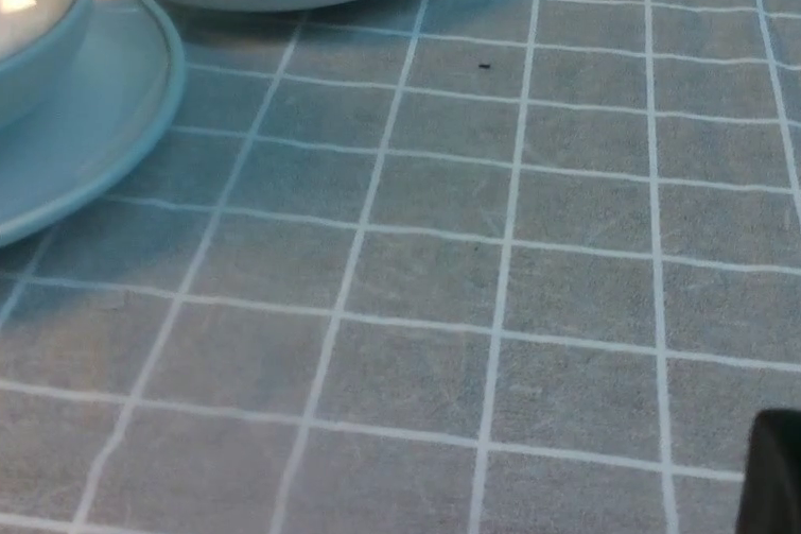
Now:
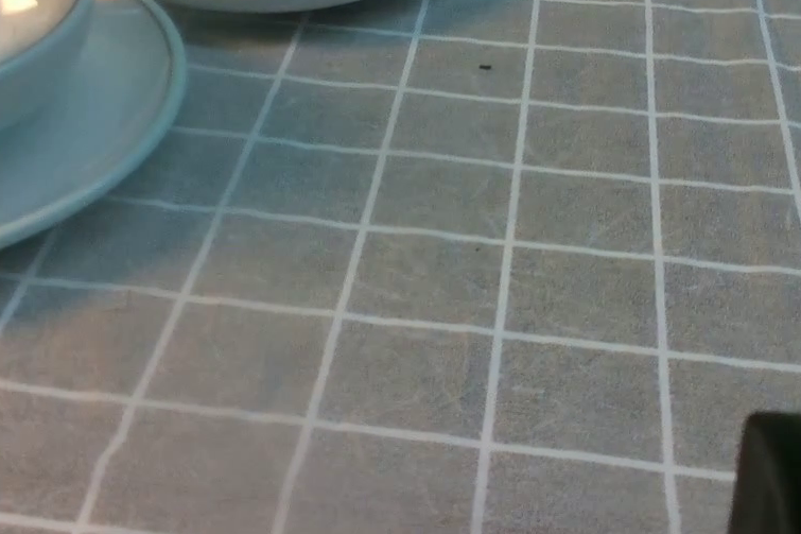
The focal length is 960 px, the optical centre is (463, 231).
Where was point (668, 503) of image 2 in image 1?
[666, 503]
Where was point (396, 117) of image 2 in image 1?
[395, 116]
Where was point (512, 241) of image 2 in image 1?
[511, 240]
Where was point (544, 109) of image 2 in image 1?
[543, 109]
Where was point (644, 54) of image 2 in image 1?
[643, 53]
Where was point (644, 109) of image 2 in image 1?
[643, 108]
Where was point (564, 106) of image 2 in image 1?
[563, 105]
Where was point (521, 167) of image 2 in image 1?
[520, 166]
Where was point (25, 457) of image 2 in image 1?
[22, 456]
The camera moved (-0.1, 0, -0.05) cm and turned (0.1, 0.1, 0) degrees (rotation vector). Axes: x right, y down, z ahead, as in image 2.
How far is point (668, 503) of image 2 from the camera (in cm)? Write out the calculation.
Same point in image 1: (666, 503)
Lens distortion: small
With the camera's turn undone = (666, 503) rotated by (-0.1, -0.1, 0) degrees = (664, 505)
Disparity in x = 664 − 668 = -4 px, too small to triangulate
Depth by eye ≈ 25.0 cm
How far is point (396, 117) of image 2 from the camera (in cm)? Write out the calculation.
Same point in image 1: (395, 116)
Lens distortion: small
With the camera's turn undone = (395, 116) rotated by (-0.1, -0.1, 0) degrees = (393, 118)
Disparity in x = 393 − 396 = -3 px, too small to triangulate
Depth by eye ≈ 36.4 cm
